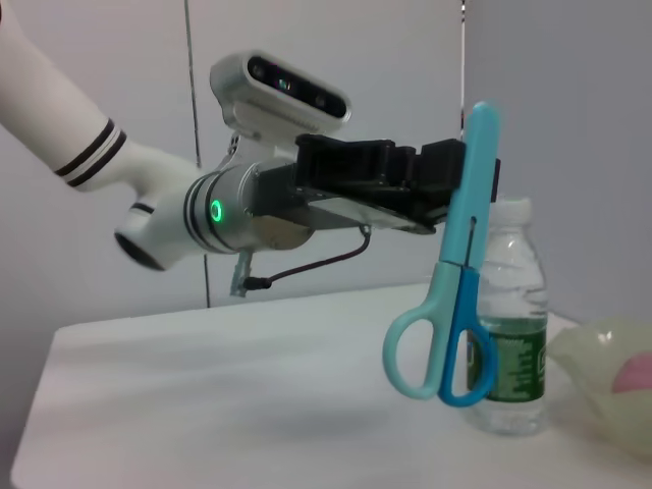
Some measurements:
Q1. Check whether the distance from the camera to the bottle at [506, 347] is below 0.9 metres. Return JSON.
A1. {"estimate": true}

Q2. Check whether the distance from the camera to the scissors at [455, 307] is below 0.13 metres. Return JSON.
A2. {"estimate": false}

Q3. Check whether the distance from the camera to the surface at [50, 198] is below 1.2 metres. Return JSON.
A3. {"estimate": true}

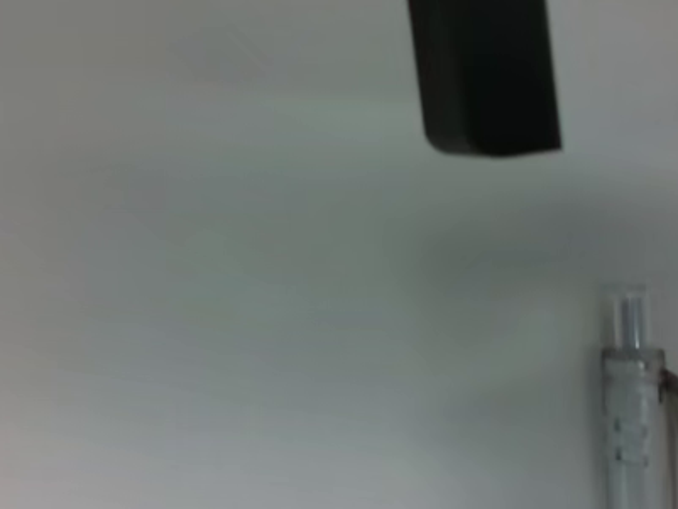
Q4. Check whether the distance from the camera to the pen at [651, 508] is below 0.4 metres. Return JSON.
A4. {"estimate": true}

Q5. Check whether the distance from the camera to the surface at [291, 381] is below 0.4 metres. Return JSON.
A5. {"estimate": true}

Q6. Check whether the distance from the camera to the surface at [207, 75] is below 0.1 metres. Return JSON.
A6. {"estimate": false}

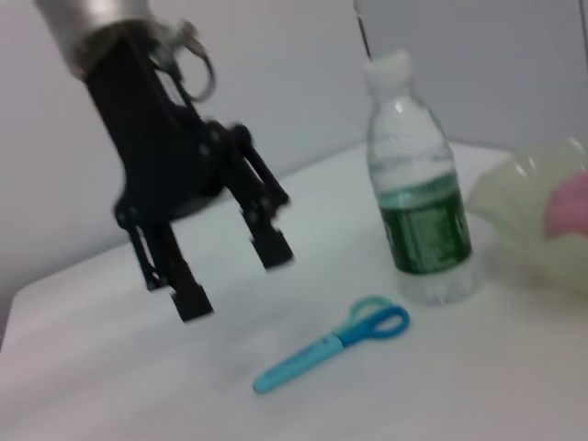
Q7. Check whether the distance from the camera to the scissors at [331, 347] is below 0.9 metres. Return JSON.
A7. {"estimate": true}

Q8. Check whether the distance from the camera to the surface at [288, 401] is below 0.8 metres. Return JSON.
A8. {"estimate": true}

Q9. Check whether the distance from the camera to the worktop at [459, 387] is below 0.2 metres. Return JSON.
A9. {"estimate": false}

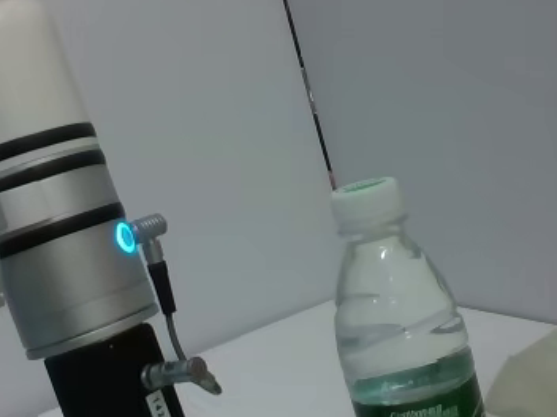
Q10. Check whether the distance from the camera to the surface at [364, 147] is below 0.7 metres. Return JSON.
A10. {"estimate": false}

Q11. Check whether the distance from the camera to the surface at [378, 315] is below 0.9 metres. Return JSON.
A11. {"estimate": true}

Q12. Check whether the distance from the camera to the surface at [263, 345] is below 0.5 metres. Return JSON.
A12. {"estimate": false}

